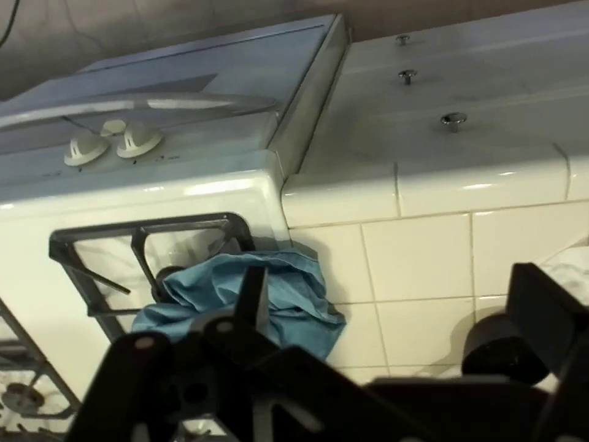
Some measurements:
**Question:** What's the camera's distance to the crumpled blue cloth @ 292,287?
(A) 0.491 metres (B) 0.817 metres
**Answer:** A

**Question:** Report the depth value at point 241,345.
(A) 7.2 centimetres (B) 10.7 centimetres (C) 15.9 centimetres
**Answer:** B

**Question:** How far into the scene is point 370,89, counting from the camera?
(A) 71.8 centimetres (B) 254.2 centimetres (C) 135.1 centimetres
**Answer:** A

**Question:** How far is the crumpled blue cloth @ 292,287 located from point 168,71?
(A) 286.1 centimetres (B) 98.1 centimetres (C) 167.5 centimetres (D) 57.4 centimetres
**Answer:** D

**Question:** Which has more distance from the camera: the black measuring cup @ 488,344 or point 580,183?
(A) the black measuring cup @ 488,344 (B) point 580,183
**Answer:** A

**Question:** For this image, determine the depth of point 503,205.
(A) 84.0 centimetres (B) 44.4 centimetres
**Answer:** B

